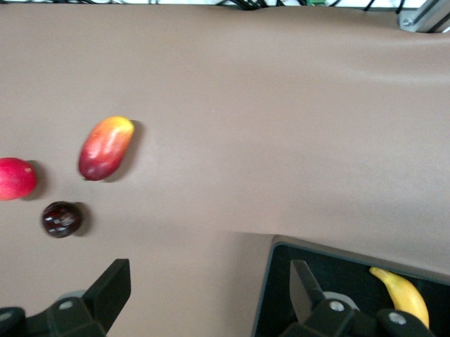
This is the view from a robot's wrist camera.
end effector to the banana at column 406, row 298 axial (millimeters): 210
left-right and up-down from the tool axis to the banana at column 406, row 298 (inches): 10.5 right; 5.5 down
